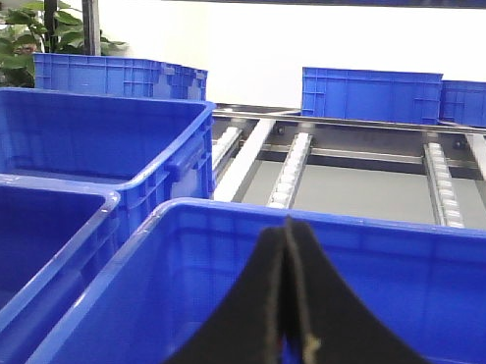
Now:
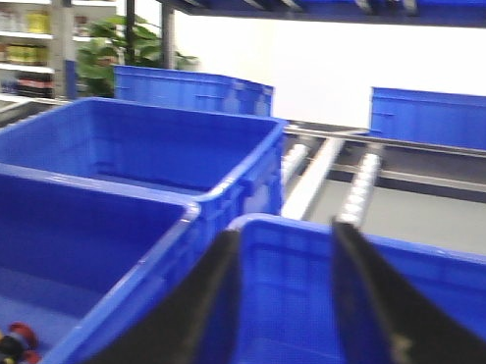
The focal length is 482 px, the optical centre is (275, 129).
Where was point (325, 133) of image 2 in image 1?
[257, 115]
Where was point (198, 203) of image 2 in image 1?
[119, 192]
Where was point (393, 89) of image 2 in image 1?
[323, 69]
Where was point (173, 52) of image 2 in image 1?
[98, 38]
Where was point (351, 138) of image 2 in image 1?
[284, 118]
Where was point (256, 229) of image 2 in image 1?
[180, 213]
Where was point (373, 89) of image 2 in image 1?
[304, 69]
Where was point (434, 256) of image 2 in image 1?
[353, 226]
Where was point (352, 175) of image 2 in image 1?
[285, 154]
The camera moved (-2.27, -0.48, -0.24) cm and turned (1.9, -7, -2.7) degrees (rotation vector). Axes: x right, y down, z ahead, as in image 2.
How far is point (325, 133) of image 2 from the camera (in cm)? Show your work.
Same point in image 1: (257, 115)
Lens distortion: small
Corrected for the turn = (257, 115) rotated by (-1.9, 7, 2.7) degrees = (316, 132)
Parallax in x = 316 - 325 = -9 px, too small to triangulate
Depth by eye ≈ 121.0 cm
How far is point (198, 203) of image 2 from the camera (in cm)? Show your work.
Same point in image 1: (119, 192)
Lens distortion: small
Corrected for the turn = (119, 192) rotated by (-1.9, 7, 2.7) degrees = (178, 200)
Parallax in x = 178 - 198 = -20 px
Pixels from centre = 178 - 275 = -97 px
Depth = (focal length × move right - pixels from centre × move ahead) / parallax = (482 × (-2.27) - (-97) × (-0.24)) / (-20) = (-1094.14 - 23.28) / (-20) = -1117.42 / (-20) = 55.9 cm
